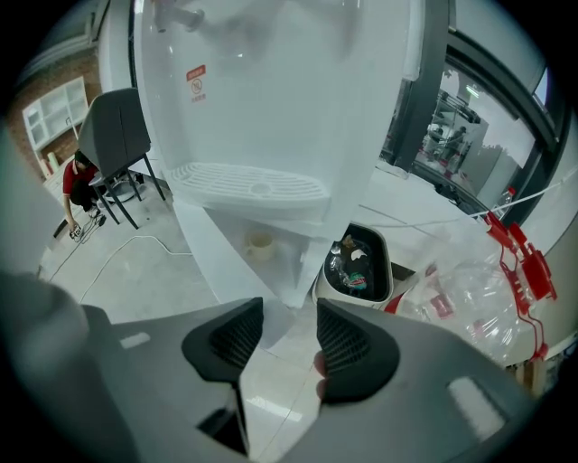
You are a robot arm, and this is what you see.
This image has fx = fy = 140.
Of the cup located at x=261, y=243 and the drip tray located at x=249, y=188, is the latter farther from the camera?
no
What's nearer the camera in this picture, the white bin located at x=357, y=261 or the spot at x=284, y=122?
the spot at x=284, y=122
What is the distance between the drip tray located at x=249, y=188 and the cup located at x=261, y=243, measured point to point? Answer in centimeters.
31.4 cm
